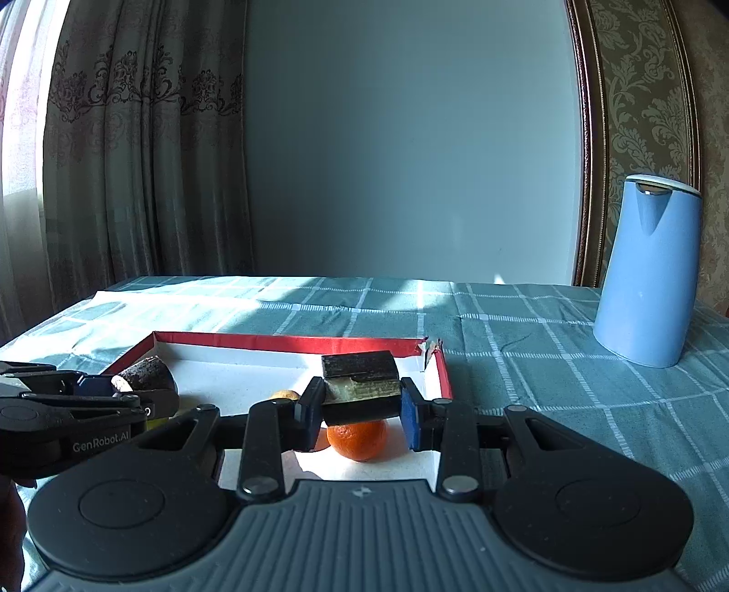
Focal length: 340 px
Prompt: Which is closer to where the photo was taken from, the dark rectangular chunk at (359, 387) or the orange at (358, 439)?
Response: The dark rectangular chunk.

Prompt: Report the depth value at the surface at (644, 242). Give it in centimetres.
Response: 29.8 centimetres.

Prompt: What's the depth of the surface at (72, 353) in this frame (centimetres)?
Response: 34.9 centimetres.

